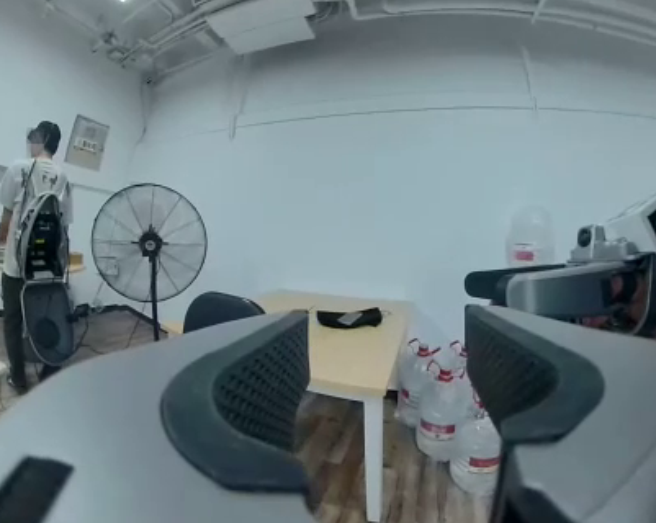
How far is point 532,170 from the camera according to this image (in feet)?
4.174

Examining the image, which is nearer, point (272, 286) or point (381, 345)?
point (381, 345)

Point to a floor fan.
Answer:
[148, 245]

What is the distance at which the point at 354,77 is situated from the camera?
1722 mm

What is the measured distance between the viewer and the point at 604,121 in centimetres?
94.0

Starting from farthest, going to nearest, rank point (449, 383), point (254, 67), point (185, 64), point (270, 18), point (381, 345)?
point (185, 64)
point (254, 67)
point (270, 18)
point (449, 383)
point (381, 345)

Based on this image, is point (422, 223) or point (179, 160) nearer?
point (422, 223)

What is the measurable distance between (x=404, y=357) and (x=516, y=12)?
8.433 feet

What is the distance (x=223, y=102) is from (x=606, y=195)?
12.080ft

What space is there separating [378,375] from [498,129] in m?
1.766

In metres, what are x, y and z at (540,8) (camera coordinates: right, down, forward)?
(1.385, -1.688, 0.688)

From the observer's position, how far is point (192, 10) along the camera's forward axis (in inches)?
64.35

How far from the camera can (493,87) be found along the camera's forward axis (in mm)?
1286

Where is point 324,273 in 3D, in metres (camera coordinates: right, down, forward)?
(-0.027, 0.095, 1.961)

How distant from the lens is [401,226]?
66.75 inches

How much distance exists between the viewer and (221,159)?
231.5cm

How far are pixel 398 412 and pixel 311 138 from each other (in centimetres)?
217.3

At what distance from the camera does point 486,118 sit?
53.14 inches
